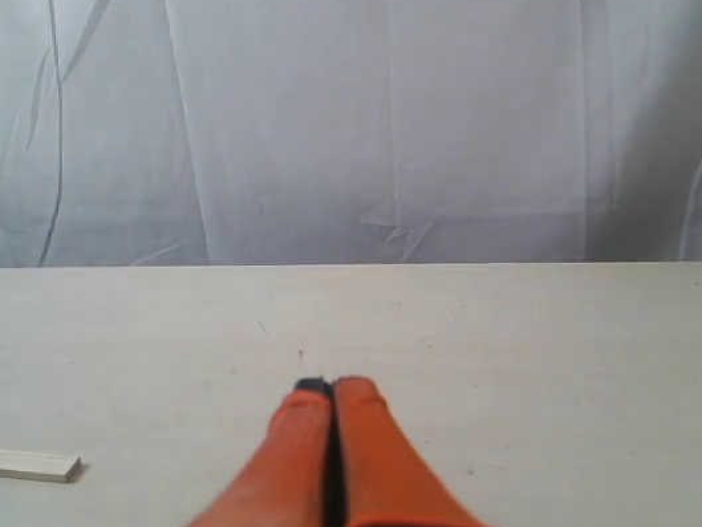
Operator: Guess how far pixel (183, 356) is from the lens. Use cm.
Robot: approximately 57.6 cm
Operator: Need depth of pixel (136, 226) from the camera. Use cm.
Robot: approximately 89.1 cm
Operator: Depth check: is pixel (149, 194) in front of pixel (625, 444) from the camera's point of view?
Robot: no
Operator: Find the depth of pixel (169, 153). Use cm.
Robot: approximately 83.7 cm
Operator: How far from the camera would you say pixel (692, 246) is? Use cm.
Robot: approximately 80.8 cm
Operator: Looking at this photo, what's the depth of pixel (362, 67)? Use cm.
Robot: approximately 75.8 cm
Operator: Say how far pixel (692, 246) is from pixel (362, 67). Use cm.
Robot: approximately 45.2 cm
